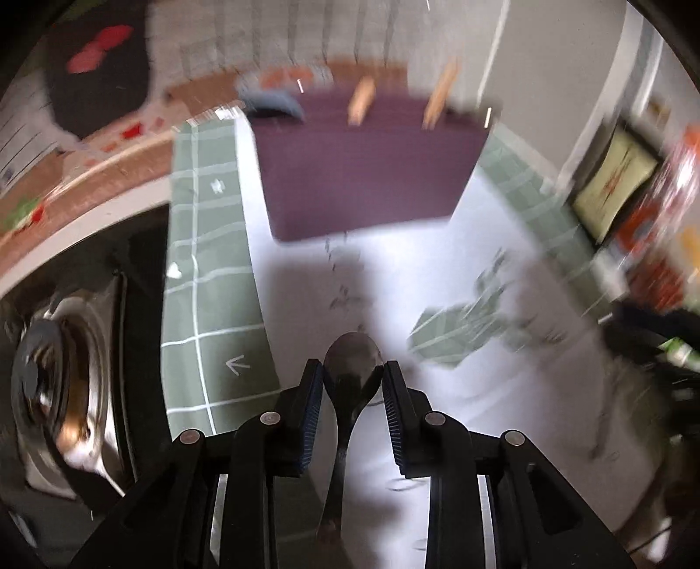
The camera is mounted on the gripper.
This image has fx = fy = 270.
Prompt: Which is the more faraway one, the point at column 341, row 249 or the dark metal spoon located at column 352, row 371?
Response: the point at column 341, row 249

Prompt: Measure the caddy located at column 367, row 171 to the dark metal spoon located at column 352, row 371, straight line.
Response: approximately 5.3 inches

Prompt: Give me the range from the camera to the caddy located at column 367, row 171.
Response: approximately 7.0 inches

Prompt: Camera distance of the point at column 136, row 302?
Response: approximately 6.7 inches

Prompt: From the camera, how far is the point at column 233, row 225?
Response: approximately 8.5 inches

